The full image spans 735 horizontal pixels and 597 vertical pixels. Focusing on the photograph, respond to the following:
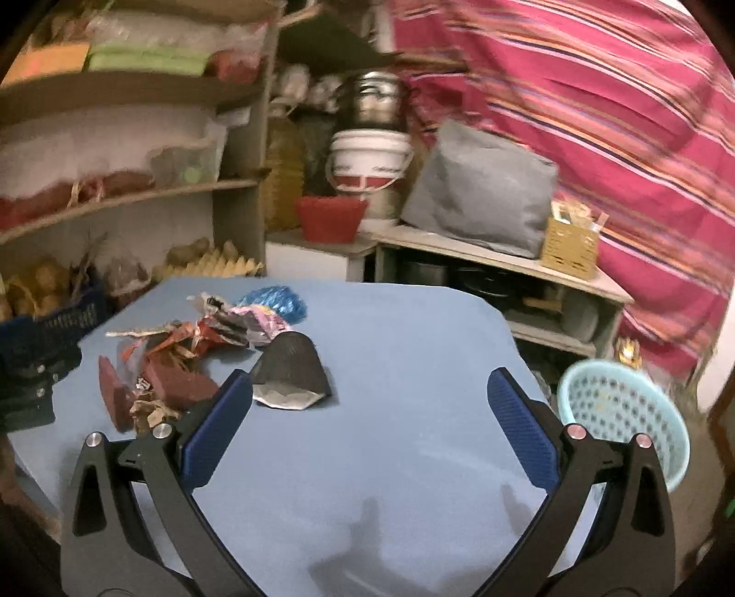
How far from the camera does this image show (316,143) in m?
1.04

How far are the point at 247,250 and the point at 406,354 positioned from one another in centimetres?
69.7

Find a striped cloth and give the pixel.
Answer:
[620, 115]

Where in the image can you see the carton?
[292, 372]

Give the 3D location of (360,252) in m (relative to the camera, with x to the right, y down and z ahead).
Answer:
(-0.019, -0.109, 0.768)

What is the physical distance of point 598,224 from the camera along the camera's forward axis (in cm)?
56.9

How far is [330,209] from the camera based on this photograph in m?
0.76

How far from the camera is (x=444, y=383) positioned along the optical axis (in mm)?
321

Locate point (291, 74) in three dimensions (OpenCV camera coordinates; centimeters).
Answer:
(-30.9, -89.1, 87.4)

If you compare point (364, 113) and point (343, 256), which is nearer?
point (343, 256)

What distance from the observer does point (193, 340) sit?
30.6 cm

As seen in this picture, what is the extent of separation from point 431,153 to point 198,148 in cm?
71.6

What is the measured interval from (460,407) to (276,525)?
0.22 metres

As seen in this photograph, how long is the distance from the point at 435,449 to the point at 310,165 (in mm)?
1101

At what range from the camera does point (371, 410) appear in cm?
28.0

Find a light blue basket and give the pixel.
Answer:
(625, 418)

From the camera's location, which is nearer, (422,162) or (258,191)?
(258,191)

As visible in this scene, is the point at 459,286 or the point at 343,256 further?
the point at 459,286

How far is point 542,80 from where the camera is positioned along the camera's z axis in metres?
0.68

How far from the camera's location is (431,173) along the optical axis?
0.86m
